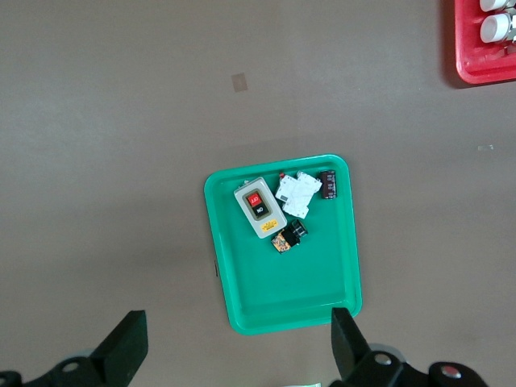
| breadth of the green tray at (291, 289) | 268mm. |
| the red tray at (482, 62) depth estimate | 552mm. |
| the green tray at (291, 289) observed depth | 635mm. |
